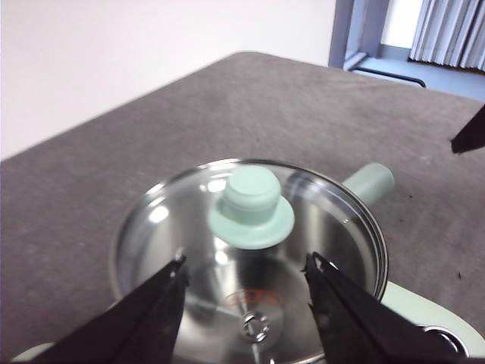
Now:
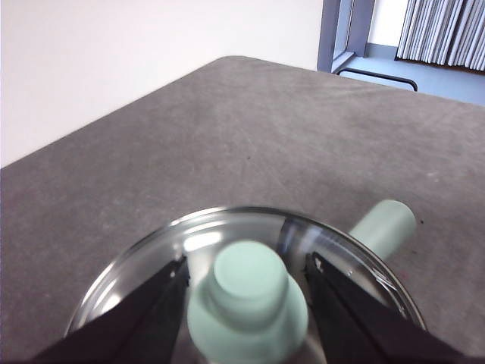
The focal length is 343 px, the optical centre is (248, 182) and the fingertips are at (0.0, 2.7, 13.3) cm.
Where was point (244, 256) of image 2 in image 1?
[251, 173]
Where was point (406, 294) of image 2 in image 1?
[377, 225]
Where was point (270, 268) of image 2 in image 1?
[268, 180]
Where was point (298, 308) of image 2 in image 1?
[287, 214]
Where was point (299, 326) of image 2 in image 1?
[288, 222]
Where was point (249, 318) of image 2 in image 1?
[252, 209]
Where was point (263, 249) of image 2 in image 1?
[264, 170]
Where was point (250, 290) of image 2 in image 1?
[254, 191]
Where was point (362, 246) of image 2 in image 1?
[343, 187]
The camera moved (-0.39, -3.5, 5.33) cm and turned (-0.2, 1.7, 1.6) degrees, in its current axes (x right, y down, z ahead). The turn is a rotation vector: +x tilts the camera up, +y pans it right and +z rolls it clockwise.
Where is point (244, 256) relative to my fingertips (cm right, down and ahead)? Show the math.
Match in image 1: (251, 173)
Lens distortion: small
Without the rotation = (251, 173) rotated by (0.2, -1.7, -1.6) degrees = (241, 172)
Parallax in y = 172 - 256 = -84 px
Pixels from centre = 172 - 182 = -10 px
Depth = (focal length * move down - pixels from centre * move ahead) / parallax = (343 * (-3.5) - (-10) * 5.33) / (-84) = (-1200.5 - (-53.3)) / (-84) = -1147.2 / (-84) = 13.7 cm
Right of the camera = (x - centre x) * depth / focal length = (244 - 248) * 13.7 / 343 = -0.2 cm
Down from the camera = (y - centre y) * depth / focal length = (256 - 182) * 13.7 / 343 = 3.0 cm
From the fingertips = (right, down, depth) - fingertips = (-0.2, 3.0, 13.7) - (0.0, 2.7, 13.3) = (-0.2, 0.3, 0.4) cm
If I closed now, would that point be between the fingertips? yes
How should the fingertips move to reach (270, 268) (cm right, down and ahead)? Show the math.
Match in image 1: (268, 180)
Lens distortion: small
Without the rotation = (268, 180) rotated by (0.2, -1.7, -1.6) degrees = (258, 178)
Parallax in y = 178 - 268 = -90 px
Pixels from centre = 178 - 182 = -4 px
Depth = (focal length * move down - pixels from centre * move ahead) / parallax = (343 * (-3.5) - (-4) * 5.33) / (-90) = (-1200.5 - (-21.32)) / (-90) = -1179.18 / (-90) = 13.1 cm
Right of the camera = (x - centre x) * depth / focal length = (270 - 248) * 13.1 / 343 = 0.8 cm
Down from the camera = (y - centre y) * depth / focal length = (268 - 182) * 13.1 / 343 = 3.3 cm
From the fingertips = (right, down, depth) - fingertips = (0.8, 3.3, 13.1) - (0.0, 2.7, 13.3) = (0.8, 0.6, -0.2) cm
If I closed now, would that point be between the fingertips? yes
